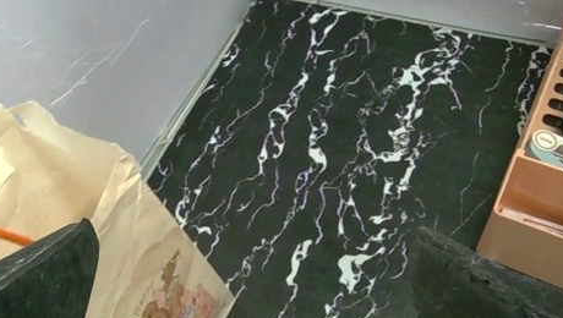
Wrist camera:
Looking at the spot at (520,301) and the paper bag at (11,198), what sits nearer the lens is the spot at (520,301).
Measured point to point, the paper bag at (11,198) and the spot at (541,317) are 381 mm apart.
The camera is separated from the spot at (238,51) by 711 mm.
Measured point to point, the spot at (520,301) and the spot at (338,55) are 614 mm apart.
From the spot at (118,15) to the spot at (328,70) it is 262 mm.
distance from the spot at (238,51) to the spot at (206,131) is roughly 133 mm
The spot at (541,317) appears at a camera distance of 82 mm.
